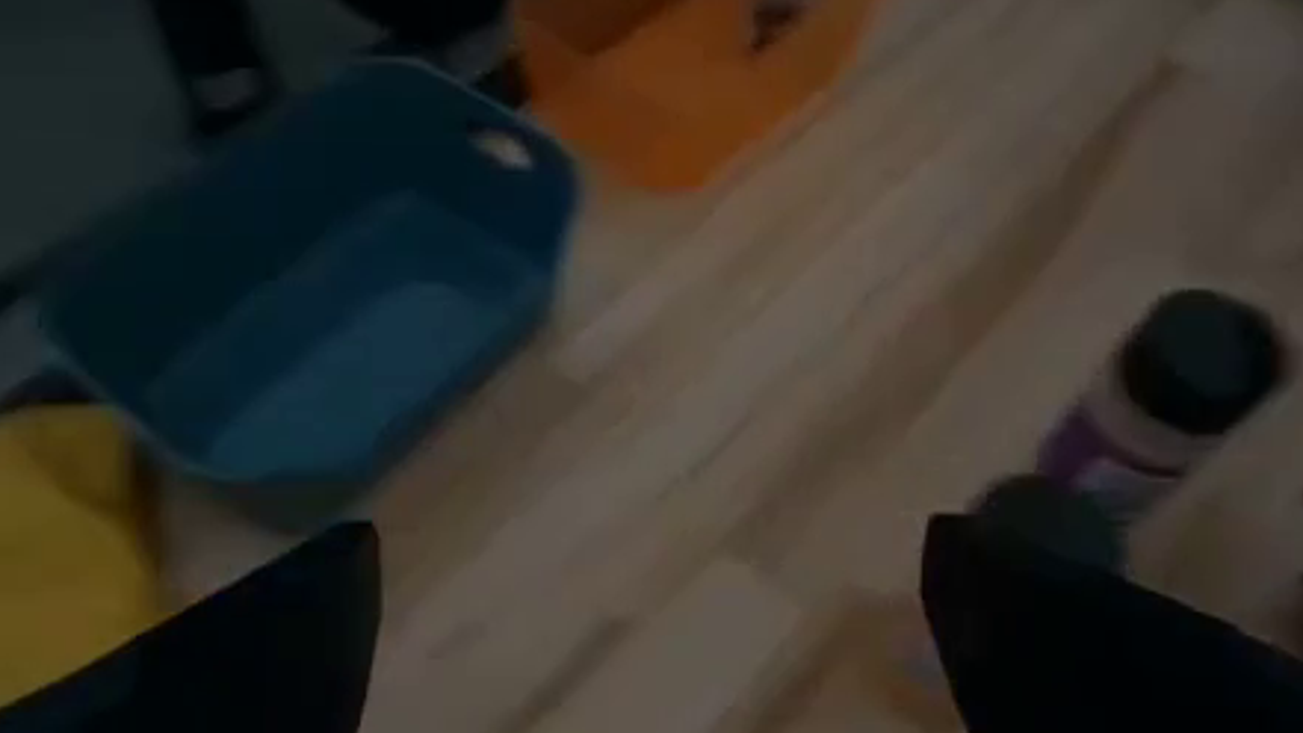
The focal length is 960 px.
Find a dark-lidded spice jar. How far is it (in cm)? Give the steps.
Location: (1195, 370)
Opposite edges: (1115, 356), (1209, 450)
Size in pixels = √((1209 − 1115)² + (450 − 356)²) = 133 px
True size ≈ 4.3 cm
Distance from the camera = focal length × true size / size in pixels = 960 × 4.3 / 133 = 31.0 cm
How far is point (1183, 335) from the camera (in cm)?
30.9
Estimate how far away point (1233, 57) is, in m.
0.554
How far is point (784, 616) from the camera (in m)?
0.379
